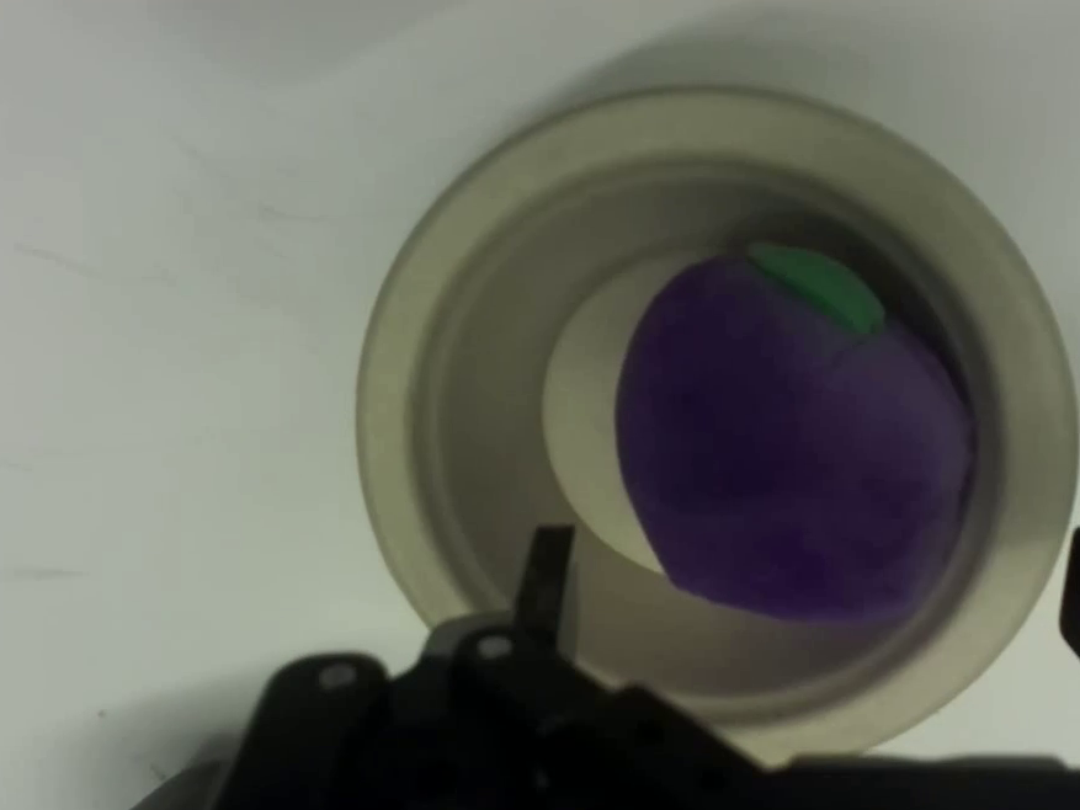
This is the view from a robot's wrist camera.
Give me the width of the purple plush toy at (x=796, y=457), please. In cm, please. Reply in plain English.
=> The purple plush toy at (x=796, y=457) has a width of 7 centimeters.
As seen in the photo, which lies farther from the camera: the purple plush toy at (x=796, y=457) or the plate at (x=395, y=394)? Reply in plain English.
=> When the purple plush toy at (x=796, y=457) and the plate at (x=395, y=394) are compared by camera distance, the farther is the plate.
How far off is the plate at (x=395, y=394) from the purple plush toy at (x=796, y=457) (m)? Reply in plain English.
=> distance from the purple plush toy at (x=796, y=457) to the plate at (x=395, y=394) is roughly 0.10 meters
